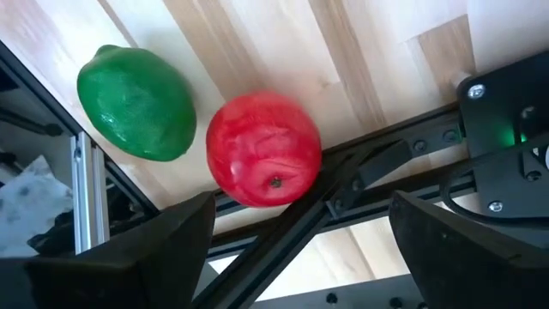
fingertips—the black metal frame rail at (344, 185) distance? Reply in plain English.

Right now, the black metal frame rail at (344, 185) is 9.2 centimeters from the gripper tips.

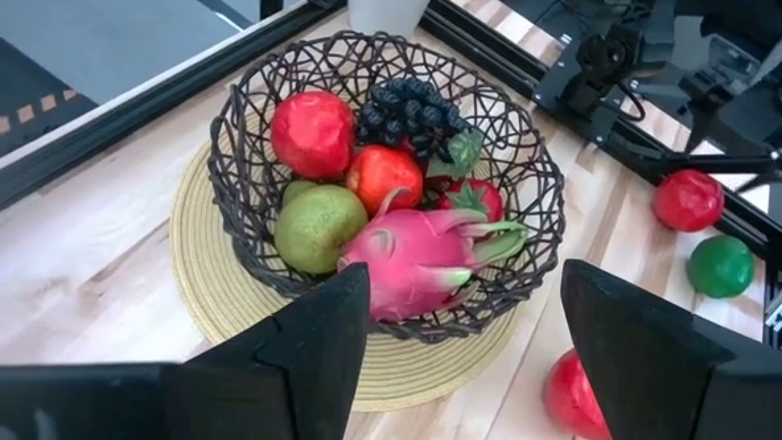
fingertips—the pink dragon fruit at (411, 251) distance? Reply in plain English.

Right now, the pink dragon fruit at (411, 251) is 21.3 centimeters from the gripper tips.

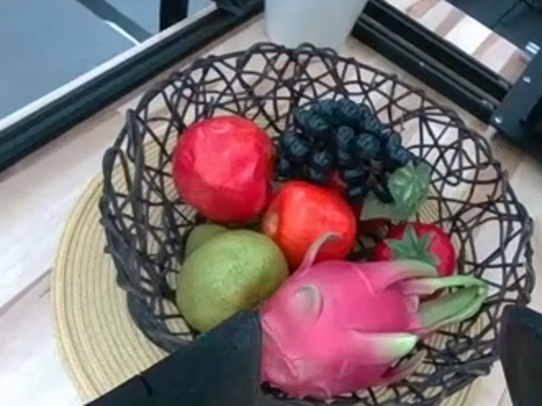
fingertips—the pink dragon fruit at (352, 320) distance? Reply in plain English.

Right now, the pink dragon fruit at (352, 320) is 21.5 centimeters from the gripper tips.

